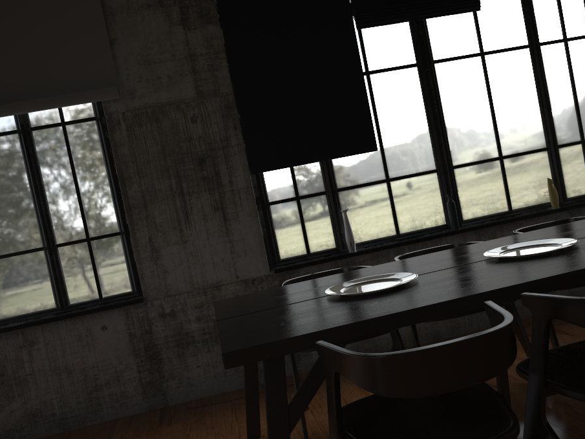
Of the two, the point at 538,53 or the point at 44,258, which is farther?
the point at 538,53

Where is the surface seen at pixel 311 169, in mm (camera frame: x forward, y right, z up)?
(5394, 176, 473)

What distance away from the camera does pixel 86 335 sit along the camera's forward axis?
16.3 feet

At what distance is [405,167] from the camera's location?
5.54 metres

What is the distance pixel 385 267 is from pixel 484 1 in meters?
3.27

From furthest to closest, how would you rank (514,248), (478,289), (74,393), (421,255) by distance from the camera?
(74,393) > (421,255) > (514,248) > (478,289)

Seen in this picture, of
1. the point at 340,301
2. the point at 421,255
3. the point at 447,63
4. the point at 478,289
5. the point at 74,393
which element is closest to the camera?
the point at 478,289

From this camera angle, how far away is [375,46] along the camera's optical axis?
217 inches

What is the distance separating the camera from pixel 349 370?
2041 millimetres

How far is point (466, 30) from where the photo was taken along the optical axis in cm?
564

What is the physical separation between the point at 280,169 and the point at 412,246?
4.74 ft

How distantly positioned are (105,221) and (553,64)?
4.61 meters

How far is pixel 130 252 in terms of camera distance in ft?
16.7

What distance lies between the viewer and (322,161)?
5333 mm

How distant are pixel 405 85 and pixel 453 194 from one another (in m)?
1.15

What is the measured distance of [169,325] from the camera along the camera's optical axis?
16.7 feet

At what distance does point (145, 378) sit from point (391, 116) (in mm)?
3323

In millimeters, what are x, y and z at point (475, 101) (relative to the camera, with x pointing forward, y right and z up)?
(5657, 1797, 1154)

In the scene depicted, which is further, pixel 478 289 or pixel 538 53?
pixel 538 53

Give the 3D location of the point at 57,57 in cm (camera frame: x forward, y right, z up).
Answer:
(491, -200, 137)

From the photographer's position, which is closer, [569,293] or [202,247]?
[202,247]

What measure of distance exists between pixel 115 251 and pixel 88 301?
499 mm

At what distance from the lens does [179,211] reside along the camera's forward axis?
5096 millimetres
